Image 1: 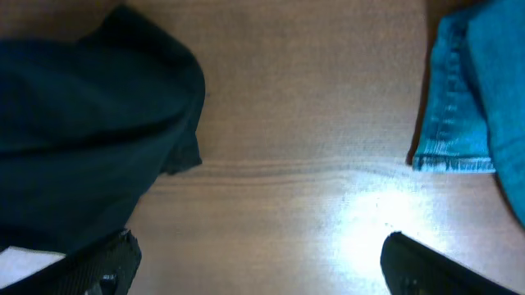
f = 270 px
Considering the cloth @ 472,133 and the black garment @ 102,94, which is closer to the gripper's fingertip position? the black garment
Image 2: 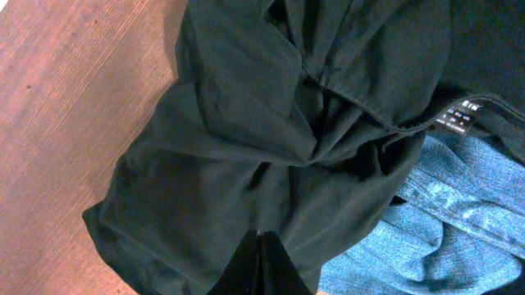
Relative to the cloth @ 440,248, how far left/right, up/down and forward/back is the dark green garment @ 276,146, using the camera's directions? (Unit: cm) left: 12.7 centimetres, up: 7.8 centimetres, back: 3.2 centimetres
